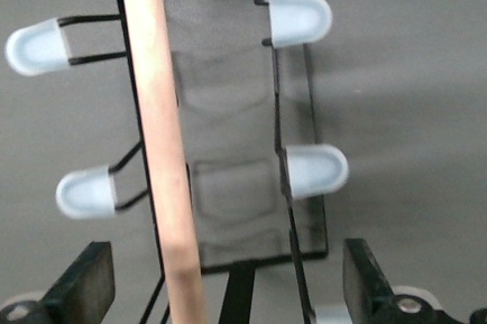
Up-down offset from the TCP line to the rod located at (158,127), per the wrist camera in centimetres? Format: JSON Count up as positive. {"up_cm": 5.7}
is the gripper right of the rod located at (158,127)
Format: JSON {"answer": true}
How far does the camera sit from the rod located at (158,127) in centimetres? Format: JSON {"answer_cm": 14.9}
